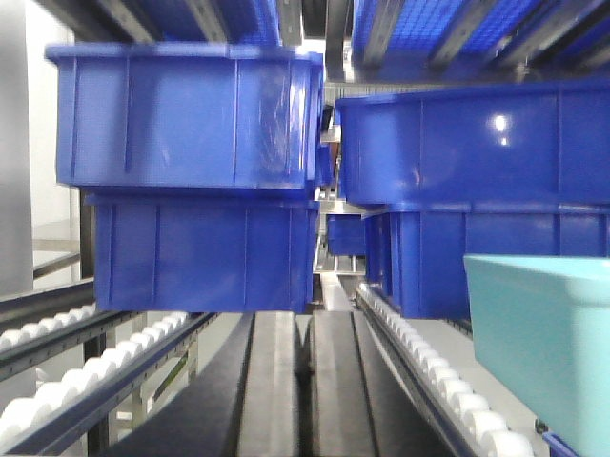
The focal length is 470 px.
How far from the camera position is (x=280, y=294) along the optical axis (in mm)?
677

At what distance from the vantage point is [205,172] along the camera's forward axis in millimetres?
584

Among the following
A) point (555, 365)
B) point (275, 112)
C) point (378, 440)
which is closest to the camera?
point (378, 440)

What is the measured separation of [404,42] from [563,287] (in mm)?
741

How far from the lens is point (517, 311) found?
387 mm

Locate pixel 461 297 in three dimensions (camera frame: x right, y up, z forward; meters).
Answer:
(0.240, -0.129, 0.674)

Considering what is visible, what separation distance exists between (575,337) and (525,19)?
0.710 meters

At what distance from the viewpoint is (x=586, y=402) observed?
0.288 metres

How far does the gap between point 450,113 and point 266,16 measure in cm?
35.5

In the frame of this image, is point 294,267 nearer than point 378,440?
No

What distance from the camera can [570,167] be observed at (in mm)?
675

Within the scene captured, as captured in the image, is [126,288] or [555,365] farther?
[126,288]

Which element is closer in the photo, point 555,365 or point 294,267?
point 555,365

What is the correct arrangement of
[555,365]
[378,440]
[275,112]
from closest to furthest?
[378,440], [555,365], [275,112]

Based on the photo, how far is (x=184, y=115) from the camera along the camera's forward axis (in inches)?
22.91

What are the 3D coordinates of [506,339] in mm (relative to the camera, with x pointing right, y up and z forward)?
(186, -116, 413)

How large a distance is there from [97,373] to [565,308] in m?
0.395

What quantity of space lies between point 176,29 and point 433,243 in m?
0.558

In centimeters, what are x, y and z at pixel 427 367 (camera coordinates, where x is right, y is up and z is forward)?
(14.4, -17.4, 50.9)

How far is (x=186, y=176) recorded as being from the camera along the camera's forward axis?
0.589 meters

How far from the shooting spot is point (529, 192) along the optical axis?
2.239 ft

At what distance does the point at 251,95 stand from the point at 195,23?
271 millimetres

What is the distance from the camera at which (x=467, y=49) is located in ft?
3.163
